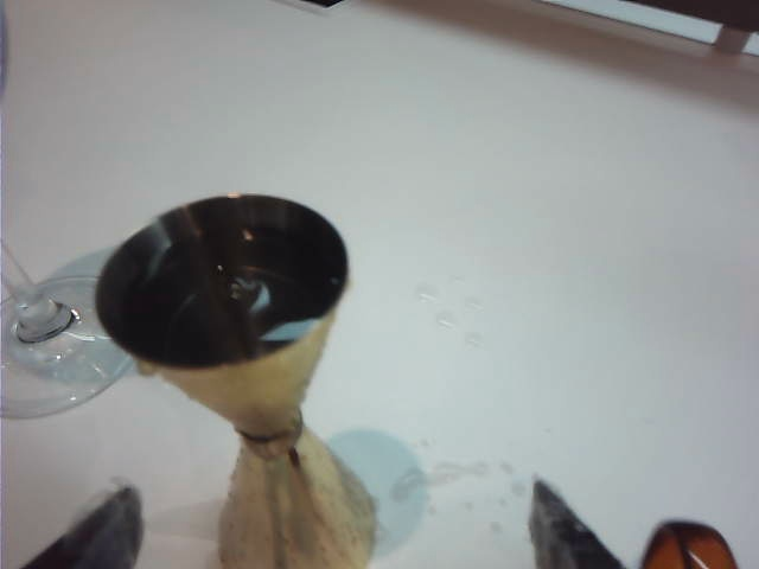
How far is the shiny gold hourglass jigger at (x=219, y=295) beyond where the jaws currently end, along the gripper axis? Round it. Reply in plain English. The shiny gold hourglass jigger at (x=219, y=295) is 3 centimetres ahead.
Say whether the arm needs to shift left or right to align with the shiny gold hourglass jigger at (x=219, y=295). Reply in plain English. I'd say left.
